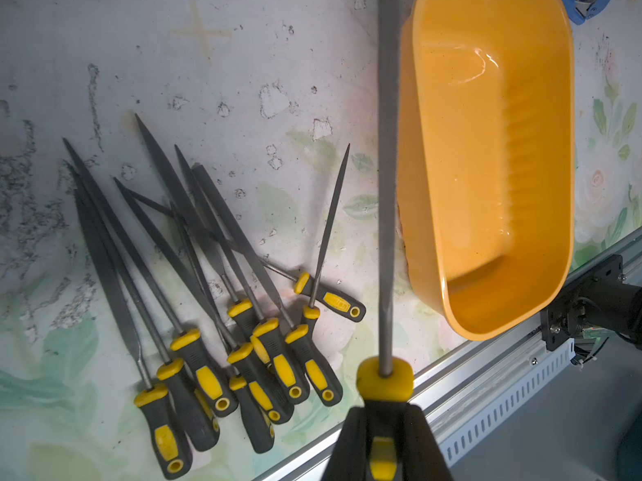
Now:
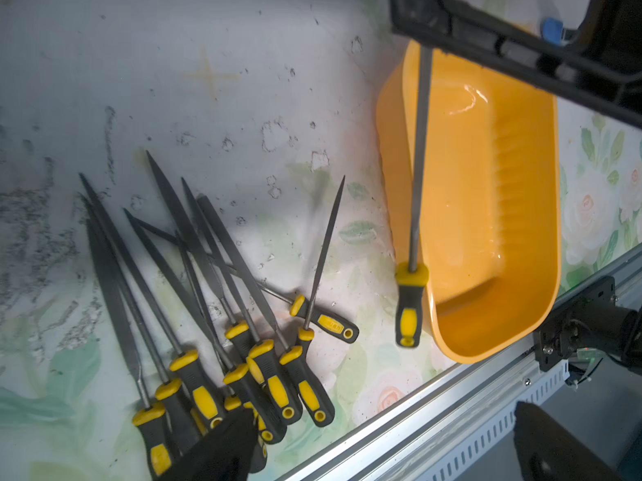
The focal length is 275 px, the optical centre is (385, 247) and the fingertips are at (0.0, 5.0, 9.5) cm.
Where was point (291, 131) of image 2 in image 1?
[291, 96]
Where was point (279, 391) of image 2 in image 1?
[285, 370]
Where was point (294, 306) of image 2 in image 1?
[298, 284]
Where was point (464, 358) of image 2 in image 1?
[474, 335]
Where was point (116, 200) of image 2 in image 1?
[105, 168]
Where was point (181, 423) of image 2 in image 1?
[185, 403]
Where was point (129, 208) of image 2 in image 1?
[119, 178]
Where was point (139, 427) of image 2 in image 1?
[141, 408]
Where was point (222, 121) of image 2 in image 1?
[216, 83]
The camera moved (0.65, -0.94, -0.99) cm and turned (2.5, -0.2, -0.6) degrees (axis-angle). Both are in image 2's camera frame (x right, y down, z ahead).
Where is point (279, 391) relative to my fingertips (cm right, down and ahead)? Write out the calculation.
Same point in image 1: (285, 370)
Lens distortion: small
With the camera's turn undone = (285, 370) rotated by (-2.5, 0.2, 0.6) degrees = (283, 383)
Parallax in y = 383 - 391 = -8 px, too small to triangulate
Depth ≈ 19.6 cm
Right of the camera ≈ -7.6 cm
Down from the camera ≈ 9.6 cm
From the fingertips = (right, down, depth) - fingertips = (-7.6, 9.6, 19.6) - (0.0, 5.0, 9.5) = (-7.6, 4.6, 10.1) cm
Between the fingers? no
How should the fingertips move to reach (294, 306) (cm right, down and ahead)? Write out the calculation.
Same point in image 1: (298, 284)
Lens distortion: small, but non-square pixels can throw off triangulation
Depth ≈ 21.1 cm
Right of the camera ≈ -7.0 cm
Down from the camera ≈ 4.2 cm
From the fingertips = (right, down, depth) - fingertips = (-7.0, 4.2, 21.1) - (0.0, 5.0, 9.5) = (-7.0, -0.8, 11.6) cm
Between the fingers? no
